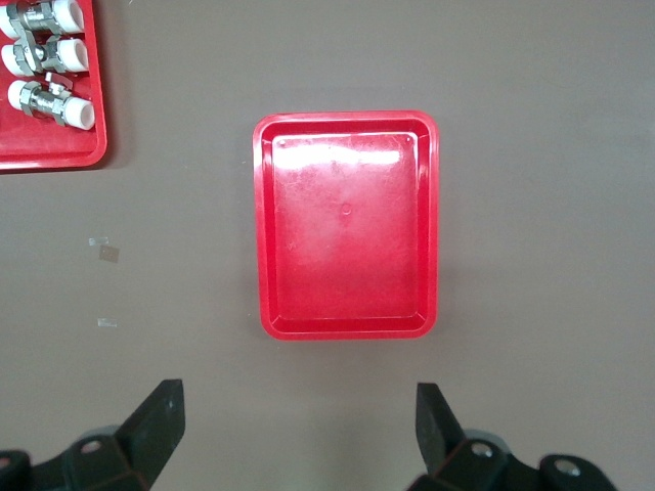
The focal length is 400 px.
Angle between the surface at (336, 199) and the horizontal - 0°
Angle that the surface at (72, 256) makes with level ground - 0°
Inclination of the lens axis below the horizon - 83°
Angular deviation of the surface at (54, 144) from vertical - 89°
